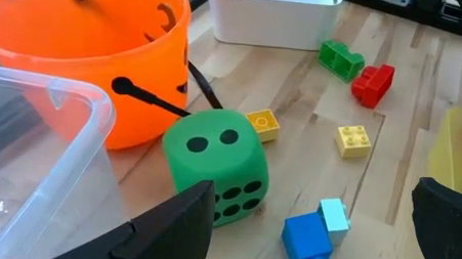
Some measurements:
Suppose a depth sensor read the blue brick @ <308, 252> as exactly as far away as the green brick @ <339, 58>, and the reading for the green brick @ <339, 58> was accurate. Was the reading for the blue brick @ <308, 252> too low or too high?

Too high.

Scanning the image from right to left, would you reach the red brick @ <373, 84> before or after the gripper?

Before.

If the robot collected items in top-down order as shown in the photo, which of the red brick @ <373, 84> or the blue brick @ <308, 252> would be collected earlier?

The red brick.

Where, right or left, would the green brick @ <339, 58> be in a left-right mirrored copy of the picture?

Left.

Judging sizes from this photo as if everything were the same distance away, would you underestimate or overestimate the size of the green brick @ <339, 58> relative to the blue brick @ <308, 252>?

Underestimate.

